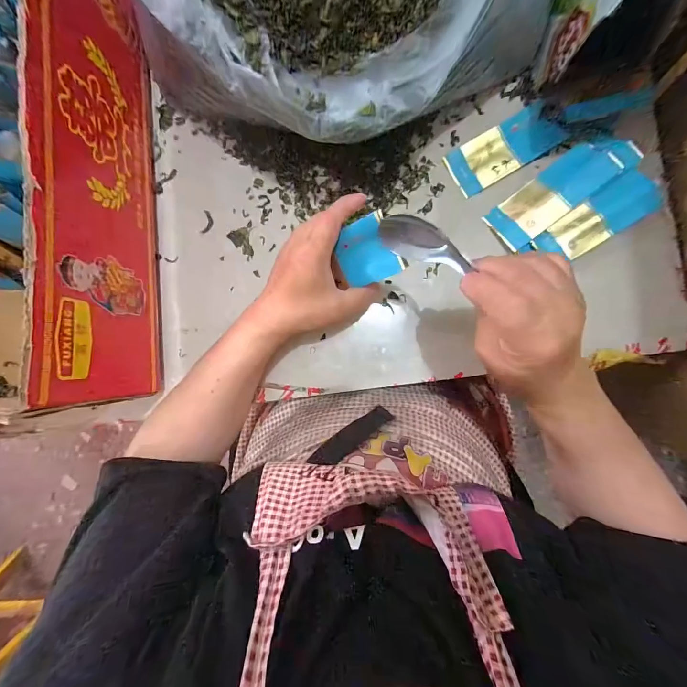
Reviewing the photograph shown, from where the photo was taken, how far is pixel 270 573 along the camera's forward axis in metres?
0.19

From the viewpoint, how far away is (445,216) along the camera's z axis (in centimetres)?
36.1

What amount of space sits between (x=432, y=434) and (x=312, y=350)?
6.18 inches

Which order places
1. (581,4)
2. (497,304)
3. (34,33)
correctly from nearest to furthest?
(497,304)
(34,33)
(581,4)

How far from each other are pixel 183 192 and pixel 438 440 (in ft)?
1.31

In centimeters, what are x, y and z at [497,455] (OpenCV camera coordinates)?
(19.4, 14.0, 39.9)

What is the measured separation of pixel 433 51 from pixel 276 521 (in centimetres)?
39.4

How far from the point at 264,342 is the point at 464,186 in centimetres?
28.2

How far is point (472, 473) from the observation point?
314mm

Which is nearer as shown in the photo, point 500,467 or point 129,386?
point 129,386

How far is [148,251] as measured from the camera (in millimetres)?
345

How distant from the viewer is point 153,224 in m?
0.36

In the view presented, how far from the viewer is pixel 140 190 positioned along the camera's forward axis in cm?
33.9

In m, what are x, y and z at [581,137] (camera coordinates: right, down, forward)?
(0.259, -0.224, 0.345)

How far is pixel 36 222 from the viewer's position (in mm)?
222

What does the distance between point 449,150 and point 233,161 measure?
9.81 inches

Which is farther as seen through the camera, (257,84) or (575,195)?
(575,195)

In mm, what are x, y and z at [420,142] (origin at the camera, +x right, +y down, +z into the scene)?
(89, -231, 364)

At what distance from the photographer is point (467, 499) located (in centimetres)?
26.0

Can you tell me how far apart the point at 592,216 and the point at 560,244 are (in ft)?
0.14

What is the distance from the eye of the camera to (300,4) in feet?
0.93

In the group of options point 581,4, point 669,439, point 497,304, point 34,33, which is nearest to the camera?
point 497,304
